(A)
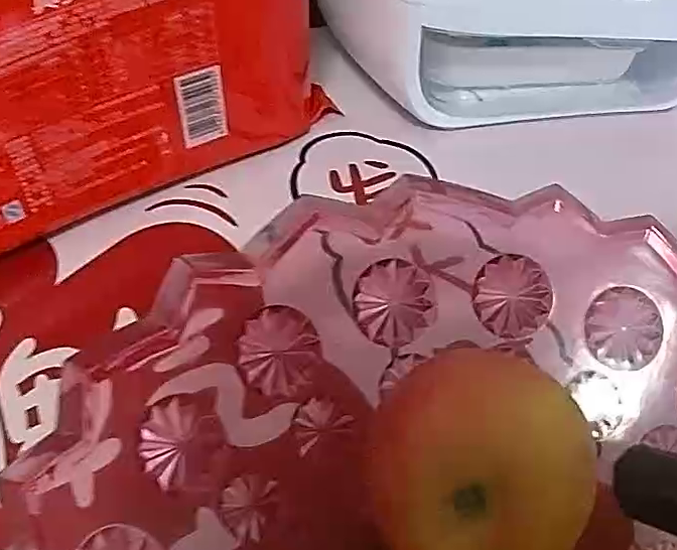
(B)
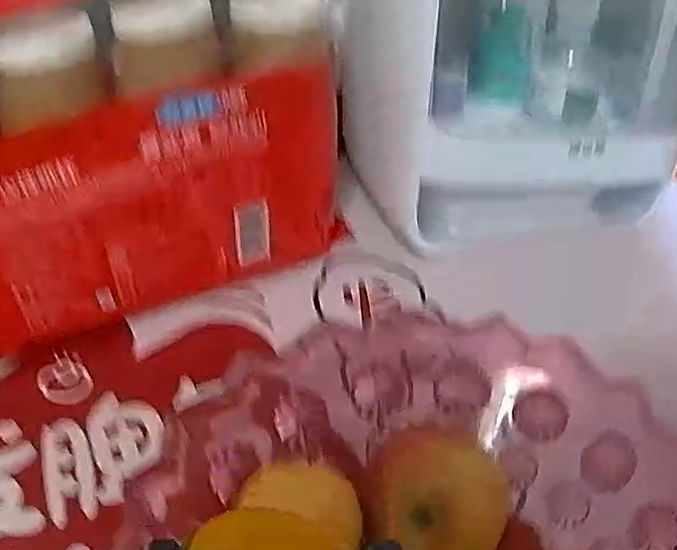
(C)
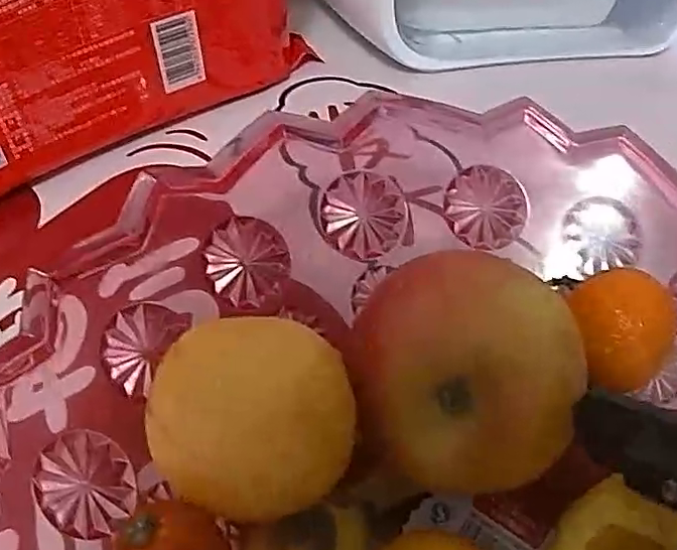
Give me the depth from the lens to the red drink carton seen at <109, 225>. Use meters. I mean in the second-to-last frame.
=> Around 0.337 meters.
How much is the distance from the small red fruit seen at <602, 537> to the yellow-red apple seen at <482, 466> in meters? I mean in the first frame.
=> 0.056 meters or so.
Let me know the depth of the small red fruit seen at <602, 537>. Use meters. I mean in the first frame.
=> 0.164 meters or so.
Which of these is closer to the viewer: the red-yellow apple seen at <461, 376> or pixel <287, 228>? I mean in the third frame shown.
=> The red-yellow apple seen at <461, 376> is closer.
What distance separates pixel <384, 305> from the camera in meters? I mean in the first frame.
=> It's about 0.210 meters away.
